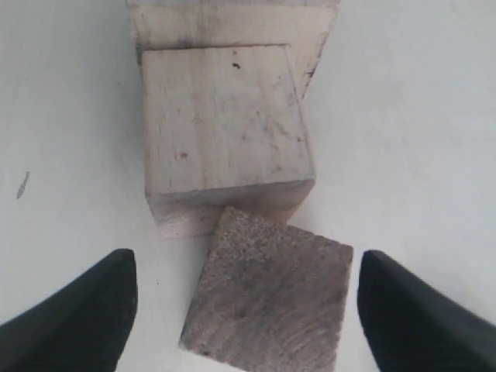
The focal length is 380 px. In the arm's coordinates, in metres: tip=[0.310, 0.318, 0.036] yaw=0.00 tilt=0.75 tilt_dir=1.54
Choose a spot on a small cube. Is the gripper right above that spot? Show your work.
Small cube: at (267, 298)
Going straight down, the gripper lands at: (244, 273)
Gap right in the image: about 0.008 m
Gap up in the image: about -0.008 m
Image right, in the arm's axes = (cos(yaw), sin(yaw)) = (cos(0.00), sin(0.00)) = (1.000, 0.000)
Image up, in the arm's axes = (-sin(yaw), cos(yaw)) = (0.000, 1.000)
Move = gap right * image right + gap up * image up = 0.008 * (1.000, 0.000) + (-0.008) * (0.000, 1.000) = (0.008, -0.008) m
Target = tip + move = (0.310, 0.318) + (0.008, -0.008) = (0.318, 0.310) m
Length of the move = sqrt(0.008^2 + (-0.008)^2) = 0.011 m
Lined up (within 0.02 m)? 0.011 < 0.02, so yes
